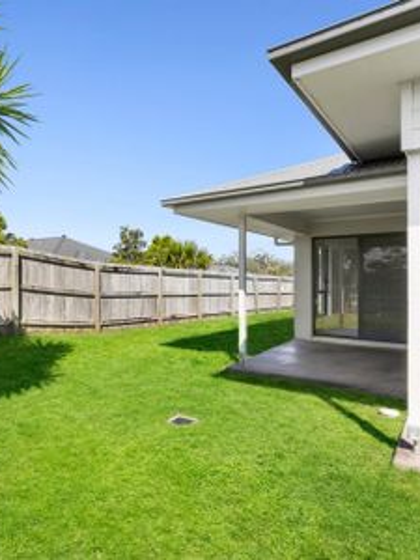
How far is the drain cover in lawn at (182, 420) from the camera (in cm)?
467.2
